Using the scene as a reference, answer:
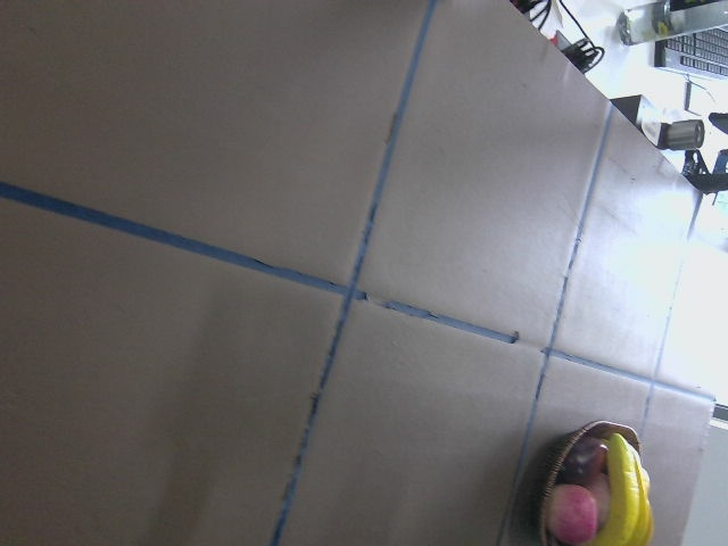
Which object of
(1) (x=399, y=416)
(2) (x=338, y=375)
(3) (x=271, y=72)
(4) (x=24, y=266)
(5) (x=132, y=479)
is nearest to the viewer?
(4) (x=24, y=266)

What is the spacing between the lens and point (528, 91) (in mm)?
689

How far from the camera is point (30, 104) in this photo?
35.3cm

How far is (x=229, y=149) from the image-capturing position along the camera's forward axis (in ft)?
1.459

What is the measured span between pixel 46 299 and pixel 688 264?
3.754 ft

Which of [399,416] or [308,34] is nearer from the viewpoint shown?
[308,34]

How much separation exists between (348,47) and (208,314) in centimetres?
28.4

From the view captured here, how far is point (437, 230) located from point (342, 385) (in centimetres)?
20.7

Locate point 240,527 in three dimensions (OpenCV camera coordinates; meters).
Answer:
(-0.115, 0.233, 0.490)

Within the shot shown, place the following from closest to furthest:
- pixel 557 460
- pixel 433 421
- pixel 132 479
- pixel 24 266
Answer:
pixel 24 266 → pixel 132 479 → pixel 433 421 → pixel 557 460

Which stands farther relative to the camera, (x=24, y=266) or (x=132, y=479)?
(x=132, y=479)

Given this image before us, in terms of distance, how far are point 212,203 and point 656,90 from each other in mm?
1071

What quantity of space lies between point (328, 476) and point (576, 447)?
0.435 m

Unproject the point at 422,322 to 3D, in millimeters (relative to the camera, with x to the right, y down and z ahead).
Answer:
(67, 54, 613)

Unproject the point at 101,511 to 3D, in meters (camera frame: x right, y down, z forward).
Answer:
(-0.204, 0.183, 0.410)

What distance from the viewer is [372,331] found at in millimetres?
567

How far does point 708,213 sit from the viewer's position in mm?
1128

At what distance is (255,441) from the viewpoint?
1.609 feet

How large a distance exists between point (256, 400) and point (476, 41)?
0.470 meters

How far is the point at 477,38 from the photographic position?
24.34 inches

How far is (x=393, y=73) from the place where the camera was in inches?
21.46

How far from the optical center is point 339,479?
0.559 meters

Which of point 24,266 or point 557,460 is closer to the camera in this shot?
point 24,266
